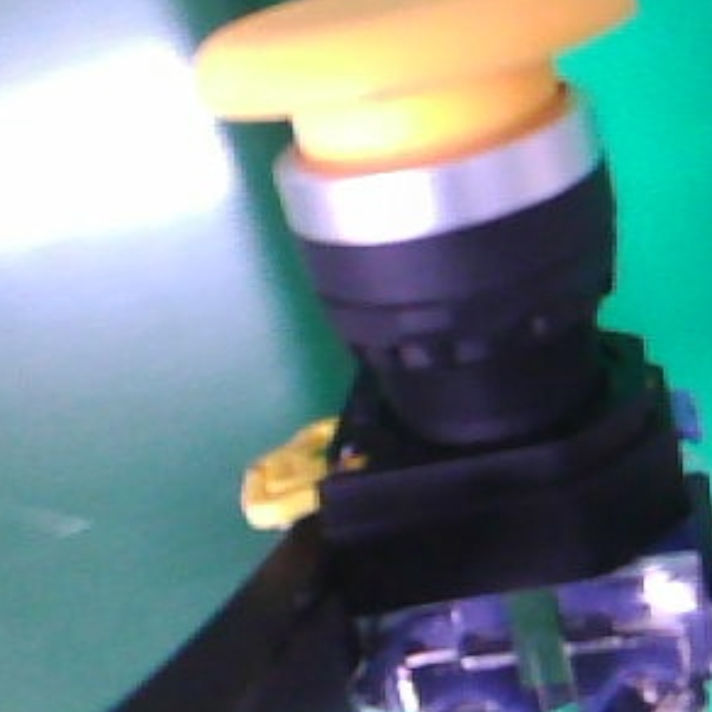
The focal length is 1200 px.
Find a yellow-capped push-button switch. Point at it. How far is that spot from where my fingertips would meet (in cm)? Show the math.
Where the fingertips would meet: pixel (562, 591), depth ~ 11.7 cm
Yellow-capped push-button switch: pixel (405, 69), depth ~ 9.0 cm
Ahead = object depth - fingertip depth = 9.0 - 11.7 = -2.7 cm
Right of the fingertips ~ -1.2 cm
Down from the fingertips ~ -4.6 cm
Distance = sqrt(ahead**2 + right**2 + down**2) = sqrt((-2.7)**2 + (-1.2)**2 + (-4.6)**2) = 5.5 cm
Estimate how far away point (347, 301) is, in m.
0.100
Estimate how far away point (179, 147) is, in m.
0.164
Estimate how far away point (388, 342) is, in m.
0.099
